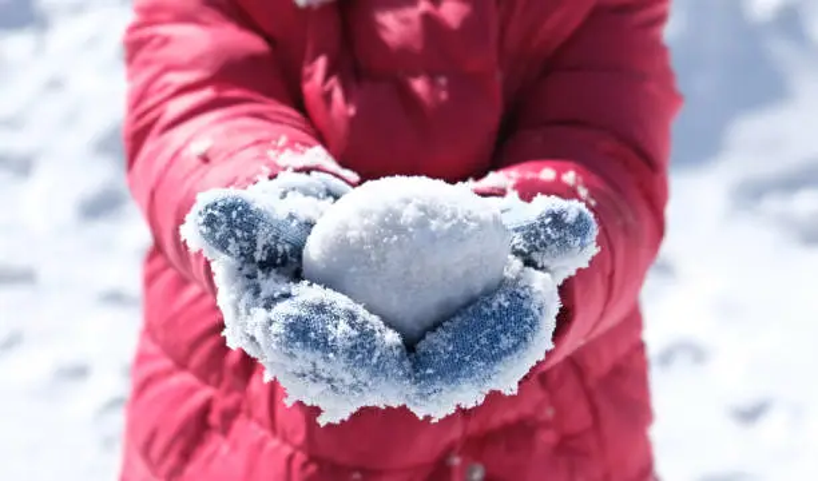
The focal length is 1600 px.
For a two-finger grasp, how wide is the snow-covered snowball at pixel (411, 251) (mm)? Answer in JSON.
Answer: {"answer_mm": 100}
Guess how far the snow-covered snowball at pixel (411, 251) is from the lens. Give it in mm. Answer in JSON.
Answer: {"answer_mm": 770}
